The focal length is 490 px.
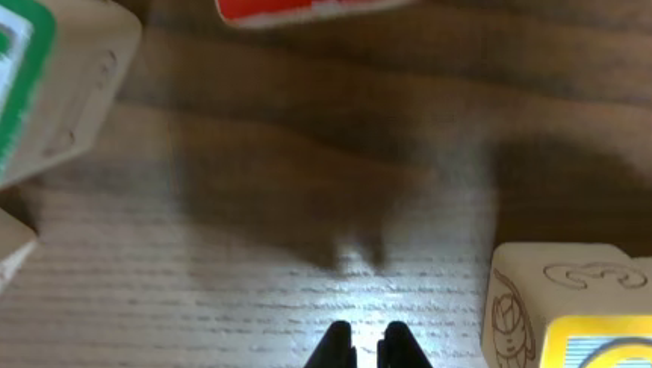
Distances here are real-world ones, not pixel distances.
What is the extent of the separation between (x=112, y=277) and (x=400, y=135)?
71mm

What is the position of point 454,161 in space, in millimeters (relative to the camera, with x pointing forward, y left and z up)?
(103, -28, 5)

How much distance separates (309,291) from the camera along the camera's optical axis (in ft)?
0.370

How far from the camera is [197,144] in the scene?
0.104 metres

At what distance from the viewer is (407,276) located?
0.111 meters

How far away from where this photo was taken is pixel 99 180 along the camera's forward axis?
0.349 feet

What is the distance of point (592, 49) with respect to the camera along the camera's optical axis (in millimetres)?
96

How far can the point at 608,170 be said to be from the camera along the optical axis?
0.103 metres

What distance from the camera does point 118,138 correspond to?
10.4cm

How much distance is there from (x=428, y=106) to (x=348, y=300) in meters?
0.047

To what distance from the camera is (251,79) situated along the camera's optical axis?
0.100 m

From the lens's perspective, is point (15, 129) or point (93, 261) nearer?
point (15, 129)

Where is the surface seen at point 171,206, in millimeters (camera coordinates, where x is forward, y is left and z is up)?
(108, 33, -5)

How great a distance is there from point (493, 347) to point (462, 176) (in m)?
0.038

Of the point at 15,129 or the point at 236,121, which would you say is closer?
the point at 15,129

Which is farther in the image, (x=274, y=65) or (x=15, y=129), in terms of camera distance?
(x=274, y=65)

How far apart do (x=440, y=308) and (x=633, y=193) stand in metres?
0.050

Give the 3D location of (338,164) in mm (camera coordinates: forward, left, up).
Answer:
(104, -3, 4)

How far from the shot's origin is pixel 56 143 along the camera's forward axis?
0.087 m

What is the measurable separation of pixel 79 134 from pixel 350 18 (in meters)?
0.055

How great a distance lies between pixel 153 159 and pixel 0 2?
0.139 ft
